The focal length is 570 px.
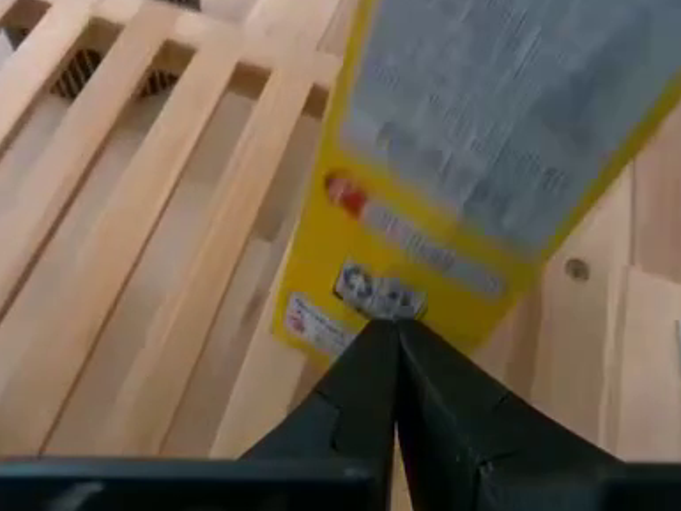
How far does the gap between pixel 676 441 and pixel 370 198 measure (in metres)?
0.324

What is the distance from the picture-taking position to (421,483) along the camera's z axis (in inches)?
3.24

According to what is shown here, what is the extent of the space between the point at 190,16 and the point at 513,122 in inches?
6.48

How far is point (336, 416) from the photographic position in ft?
0.219

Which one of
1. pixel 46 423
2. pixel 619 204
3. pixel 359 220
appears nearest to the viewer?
pixel 359 220

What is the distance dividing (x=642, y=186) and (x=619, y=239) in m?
0.054

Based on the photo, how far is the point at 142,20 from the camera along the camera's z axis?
0.208 m

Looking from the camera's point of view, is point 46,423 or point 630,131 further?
point 46,423

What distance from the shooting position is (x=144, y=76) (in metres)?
0.200

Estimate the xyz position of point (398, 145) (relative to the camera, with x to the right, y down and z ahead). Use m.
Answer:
(0.010, -0.019, 0.097)

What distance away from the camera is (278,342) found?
0.516 ft

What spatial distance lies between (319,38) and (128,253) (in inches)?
12.94

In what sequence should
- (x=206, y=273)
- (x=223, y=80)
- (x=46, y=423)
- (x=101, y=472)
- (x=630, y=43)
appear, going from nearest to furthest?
(x=101, y=472)
(x=630, y=43)
(x=46, y=423)
(x=206, y=273)
(x=223, y=80)

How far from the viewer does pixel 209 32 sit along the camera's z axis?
209 millimetres

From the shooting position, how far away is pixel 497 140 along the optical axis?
8.9 cm

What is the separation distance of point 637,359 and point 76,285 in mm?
330

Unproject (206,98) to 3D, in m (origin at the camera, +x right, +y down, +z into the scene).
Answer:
(-0.046, -0.054, 0.197)

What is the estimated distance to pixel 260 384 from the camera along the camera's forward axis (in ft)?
0.510

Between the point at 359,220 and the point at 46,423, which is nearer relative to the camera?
the point at 359,220

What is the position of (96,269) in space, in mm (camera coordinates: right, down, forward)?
(-70, 4, 165)

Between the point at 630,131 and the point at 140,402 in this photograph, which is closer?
the point at 630,131

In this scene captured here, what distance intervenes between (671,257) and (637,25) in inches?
14.70

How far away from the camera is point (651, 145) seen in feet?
1.428
